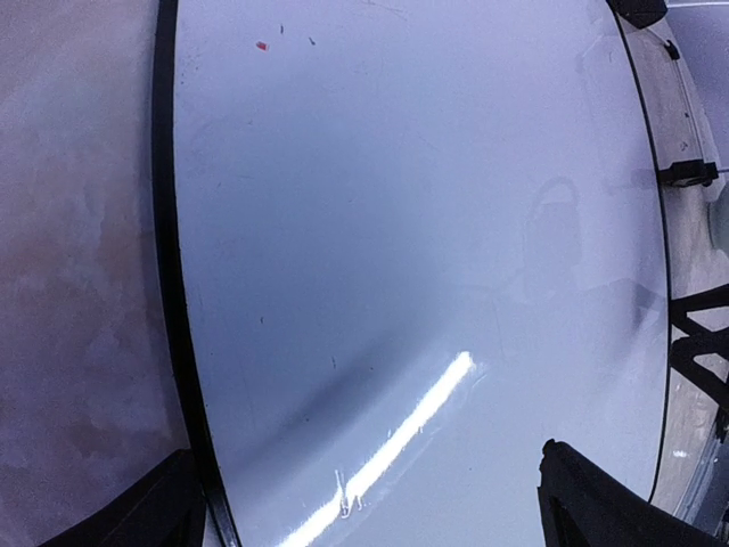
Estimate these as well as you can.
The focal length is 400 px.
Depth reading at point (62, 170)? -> 8.1 centimetres
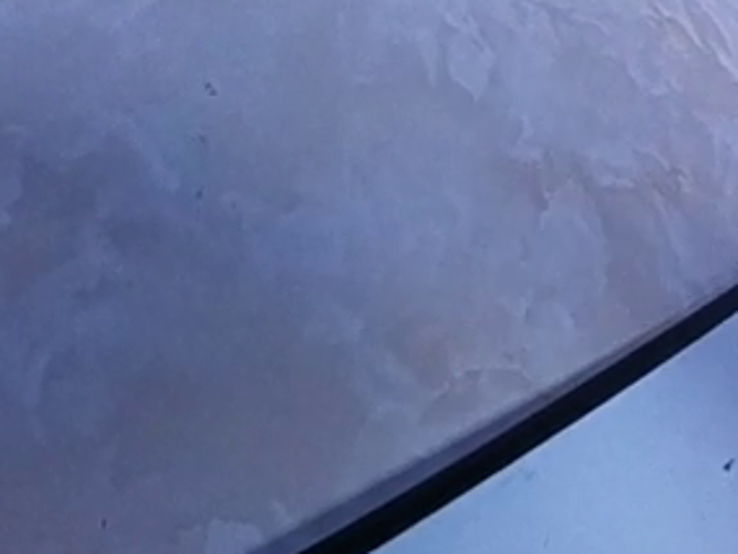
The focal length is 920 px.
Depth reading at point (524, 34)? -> 23.5 centimetres
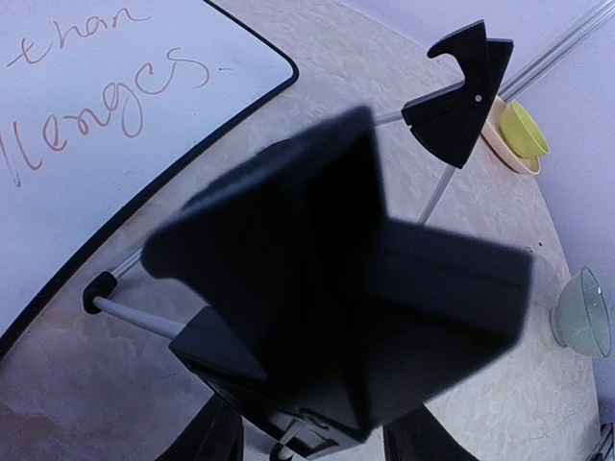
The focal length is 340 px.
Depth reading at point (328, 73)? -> 31.4 centimetres
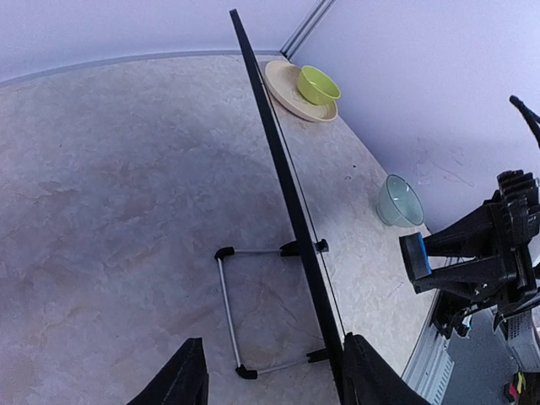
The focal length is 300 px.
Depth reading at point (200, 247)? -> 34.8 centimetres
